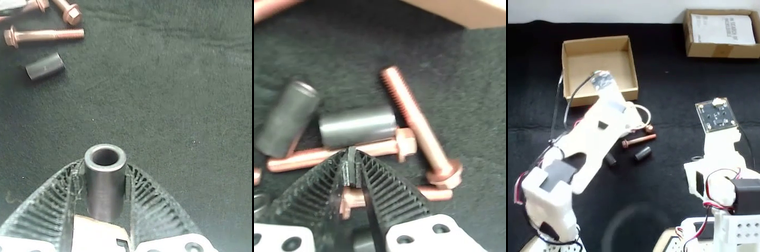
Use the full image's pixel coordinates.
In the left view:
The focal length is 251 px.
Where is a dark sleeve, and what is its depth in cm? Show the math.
Pixel: (105, 178)
Endpoints: (84, 182), (125, 182)
Size in the image = 125 − 84 = 41 px
Actual size ≈ 2.0 cm
Distance from the camera = focal length × actual size ÷ size in the image = 251 × 2.0 ÷ 41 = 12.2 cm
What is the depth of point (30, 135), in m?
0.257
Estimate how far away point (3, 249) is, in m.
0.074
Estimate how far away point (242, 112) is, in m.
0.271
